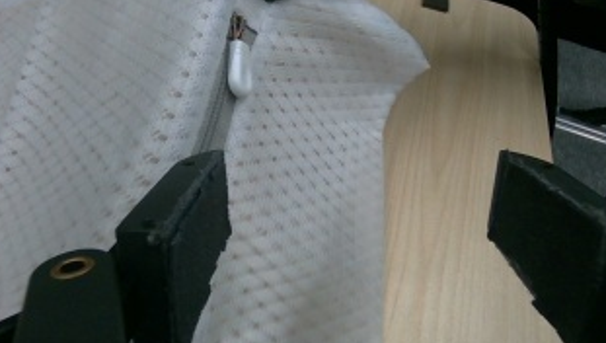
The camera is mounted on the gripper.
Range to the point at 538,199? Reply in plain English.
=> Roughly 8.1 cm from the viewpoint.
How far is it from the point at 398,149 over to the point at 577,61? Reply in plain English.
=> Looks like 160.1 cm.
Let me know the depth of the point at 318,10. Reply in plain English.
=> Roughly 16.0 cm from the viewpoint.
does the point at 577,61 sit further than 100 cm away from the lens
Answer yes or no.
=> yes
Can you tell how much farther the camera is from the point at 468,12 than from the point at 398,149? Reply in plain English.
=> The point at 468,12 is 9.1 cm farther back.
What's the camera's distance to the point at 211,104? Reply in plain English.
=> It's 13.9 cm away.
Give me the range from the camera to the point at 209,49. Reply in plain English.
=> About 13.6 cm.
